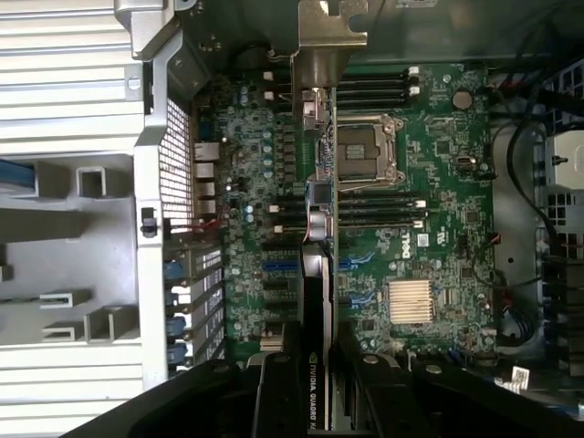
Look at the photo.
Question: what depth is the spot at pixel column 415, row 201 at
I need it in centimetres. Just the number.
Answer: 36.3

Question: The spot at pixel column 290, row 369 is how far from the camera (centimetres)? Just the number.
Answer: 10.7

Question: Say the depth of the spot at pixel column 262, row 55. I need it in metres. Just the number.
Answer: 0.349

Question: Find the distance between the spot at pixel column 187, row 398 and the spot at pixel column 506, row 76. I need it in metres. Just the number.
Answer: 0.425

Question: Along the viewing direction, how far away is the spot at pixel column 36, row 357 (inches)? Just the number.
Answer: 15.9

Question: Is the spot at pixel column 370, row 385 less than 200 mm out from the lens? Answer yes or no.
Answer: yes

